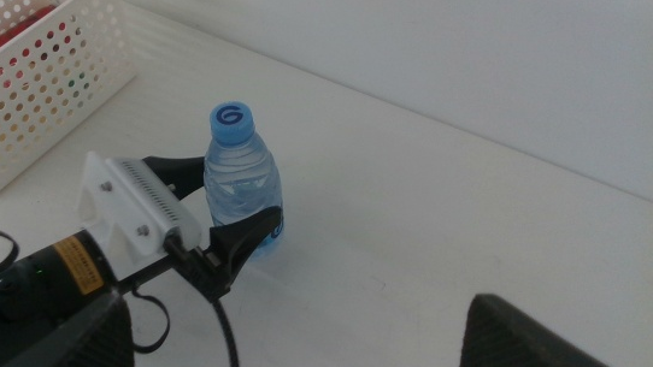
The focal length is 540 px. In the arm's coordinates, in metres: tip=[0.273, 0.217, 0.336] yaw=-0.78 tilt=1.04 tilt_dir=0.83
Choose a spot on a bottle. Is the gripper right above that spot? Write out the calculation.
Bottle: at (241, 178)
Spot straight below the gripper: below the picture
Offset right in the picture ≈ -0.041 m
Offset up in the picture ≈ 0.220 m
Picture right, in the arm's axes = (cos(yaw), sin(yaw)) = (cos(-0.78), sin(-0.78)) = (0.711, -0.703)
Picture up, in the arm's axes = (-sin(yaw), cos(yaw)) = (0.703, 0.711)
Move = offset right × picture right + offset up × picture up = -0.041 × (0.711, -0.703) + 0.220 × (0.703, 0.711) = (0.126, 0.185) m
New position = tip + move = (0.273, 0.217) + (0.126, 0.185) = (0.399, 0.402) m
Length of the move = √(0.126² + 0.185²) = 0.224 m
Lined up (within 0.02 m)? 0.224 ≥ 0.02, so no
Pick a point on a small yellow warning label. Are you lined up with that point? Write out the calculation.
Small yellow warning label: at (70, 249)
Spot straight below the gripper: below the picture
Offset right in the picture ≈ -0.148 m
Offset up in the picture ≈ 0.145 m
Picture right, in the arm's axes = (cos(yaw), sin(yaw)) = (cos(-0.78), sin(-0.78)) = (0.711, -0.703)
Picture up, in the arm's axes = (-sin(yaw), cos(yaw)) = (0.703, 0.711)
Move = offset right × picture right + offset up × picture up = -0.148 × (0.711, -0.703) + 0.145 × (0.703, 0.711) = (-0.003, 0.207) m
New position = tip + move = (0.273, 0.217) + (-0.003, 0.207) = (0.270, 0.424) m
Length of the move = √((-0.003)² + 0.207²) = 0.207 m
Lined up (within 0.02 m)? 0.207 ≥ 0.02, so no
